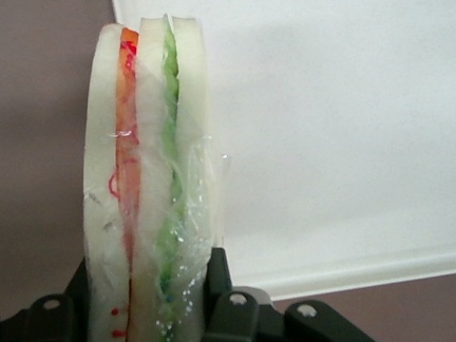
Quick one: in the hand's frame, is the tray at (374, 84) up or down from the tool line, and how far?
up 6.4 cm
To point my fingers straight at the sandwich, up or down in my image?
up
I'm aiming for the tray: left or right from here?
right
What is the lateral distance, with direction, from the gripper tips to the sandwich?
left 0.8 cm
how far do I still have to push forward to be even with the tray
about 13.6 cm
